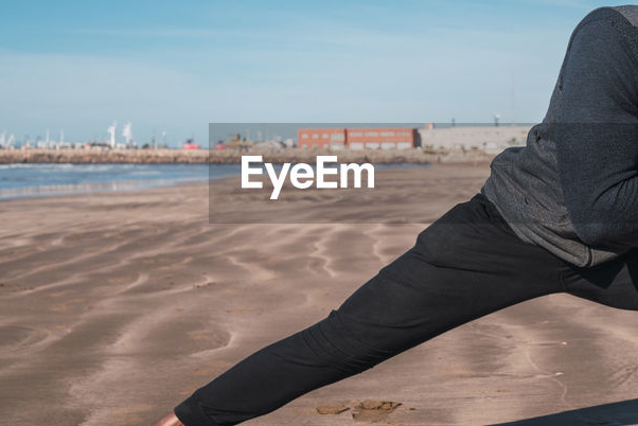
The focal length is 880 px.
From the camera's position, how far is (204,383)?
399 cm

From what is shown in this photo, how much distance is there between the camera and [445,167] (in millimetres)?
31583

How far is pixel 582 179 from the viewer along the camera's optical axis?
2.29 metres

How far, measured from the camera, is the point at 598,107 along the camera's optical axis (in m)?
2.25

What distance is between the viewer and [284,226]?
1108cm

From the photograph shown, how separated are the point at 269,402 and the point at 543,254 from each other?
3.07 feet

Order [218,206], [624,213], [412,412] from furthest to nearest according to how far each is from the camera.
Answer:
[218,206], [412,412], [624,213]

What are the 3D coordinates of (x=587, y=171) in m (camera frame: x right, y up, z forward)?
(0.71, 0.11, 2.27)

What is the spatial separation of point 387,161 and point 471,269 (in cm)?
4867

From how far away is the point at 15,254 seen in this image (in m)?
8.80

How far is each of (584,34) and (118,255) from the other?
22.3 feet

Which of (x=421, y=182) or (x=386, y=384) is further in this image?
(x=421, y=182)

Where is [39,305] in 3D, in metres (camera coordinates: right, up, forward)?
(-1.81, -0.60, 6.04)

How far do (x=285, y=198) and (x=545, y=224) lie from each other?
14.5 meters

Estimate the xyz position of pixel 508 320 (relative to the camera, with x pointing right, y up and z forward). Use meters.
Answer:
(1.13, -0.64, 5.17)

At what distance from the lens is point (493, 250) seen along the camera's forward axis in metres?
2.57

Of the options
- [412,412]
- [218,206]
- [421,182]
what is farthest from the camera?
[421,182]

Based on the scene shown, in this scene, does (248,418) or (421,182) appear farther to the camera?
(421,182)

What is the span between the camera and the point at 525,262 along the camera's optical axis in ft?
8.40

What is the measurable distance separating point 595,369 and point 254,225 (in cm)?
776

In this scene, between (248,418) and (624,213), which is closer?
(624,213)

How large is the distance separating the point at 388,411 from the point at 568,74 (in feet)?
5.49

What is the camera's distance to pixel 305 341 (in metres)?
2.71
